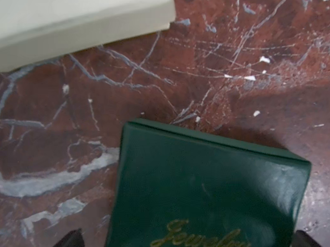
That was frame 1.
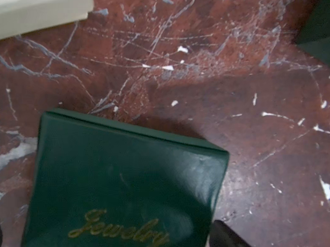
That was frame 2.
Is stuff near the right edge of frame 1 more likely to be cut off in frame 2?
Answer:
No
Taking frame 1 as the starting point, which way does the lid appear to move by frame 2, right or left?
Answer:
Left
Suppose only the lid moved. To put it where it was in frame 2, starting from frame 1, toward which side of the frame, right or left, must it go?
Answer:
Left
